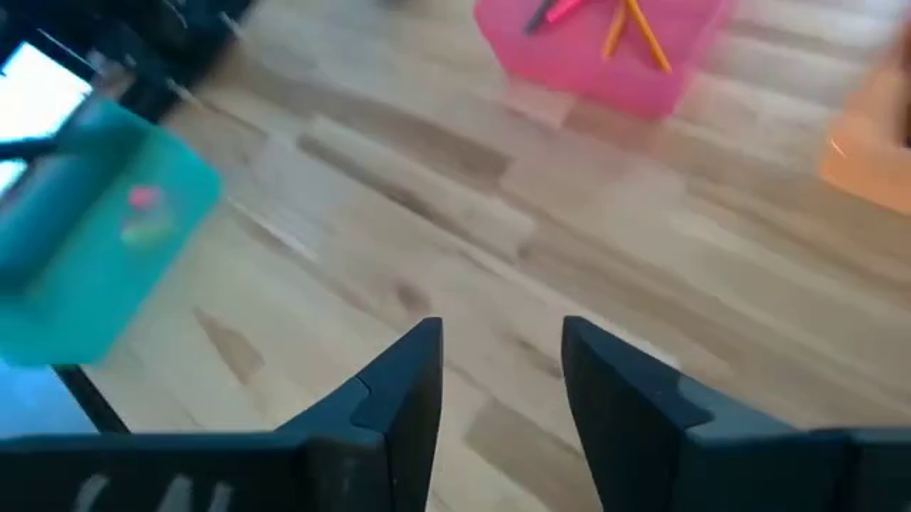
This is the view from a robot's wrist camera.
Tell me which way, left or right, the TCP should go for the pink bin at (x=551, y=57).
a. left
b. right
b
What vertical correction in the tool frame aligns the tool tip with the pink bin?
a. down by 7.8 centimetres
b. up by 7.8 centimetres
b
How far in front of the end effector tip, along its axis, is the pink bin?
a. 10.7 centimetres
b. 32.7 centimetres
c. 18.7 centimetres
b
